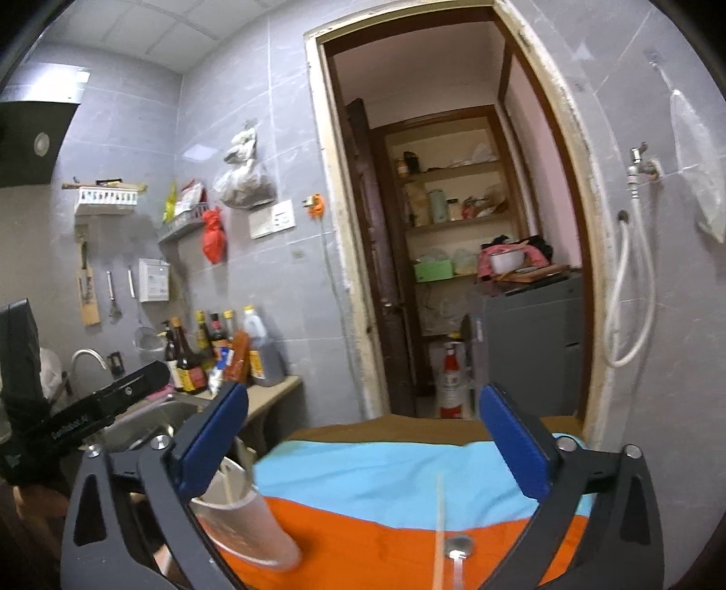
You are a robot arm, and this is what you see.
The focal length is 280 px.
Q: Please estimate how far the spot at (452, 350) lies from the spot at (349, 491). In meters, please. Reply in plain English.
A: distance from the spot at (452, 350) to the spot at (349, 491) is roughly 1.446 meters
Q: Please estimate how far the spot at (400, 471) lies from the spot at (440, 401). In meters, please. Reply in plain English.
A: distance from the spot at (400, 471) to the spot at (440, 401) is roughly 1.464 meters
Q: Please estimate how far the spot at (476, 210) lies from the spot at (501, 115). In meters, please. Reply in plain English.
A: distance from the spot at (476, 210) to the spot at (501, 115) is roughly 0.767 meters
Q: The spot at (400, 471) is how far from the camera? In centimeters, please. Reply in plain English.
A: Measured from the camera, the spot at (400, 471) is 34.7 centimeters away.
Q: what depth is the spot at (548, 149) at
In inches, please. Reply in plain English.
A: The spot at (548, 149) appears at a camera distance of 37.8 inches.
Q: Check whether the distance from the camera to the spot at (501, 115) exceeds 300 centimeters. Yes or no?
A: No
